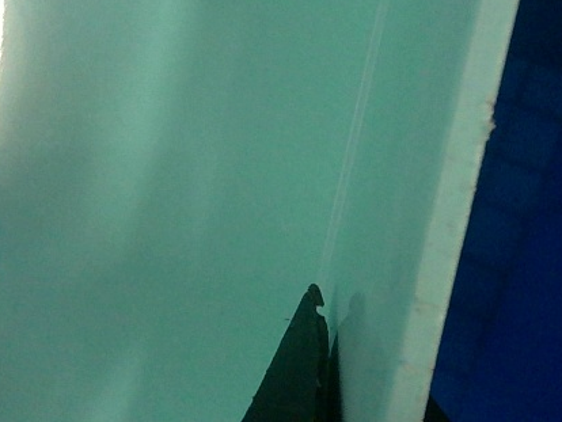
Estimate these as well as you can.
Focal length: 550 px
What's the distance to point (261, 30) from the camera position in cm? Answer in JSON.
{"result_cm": 15.6}
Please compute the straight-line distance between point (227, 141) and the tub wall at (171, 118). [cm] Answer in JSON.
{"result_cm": 1.7}
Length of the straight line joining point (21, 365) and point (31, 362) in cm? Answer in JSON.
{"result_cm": 0.3}
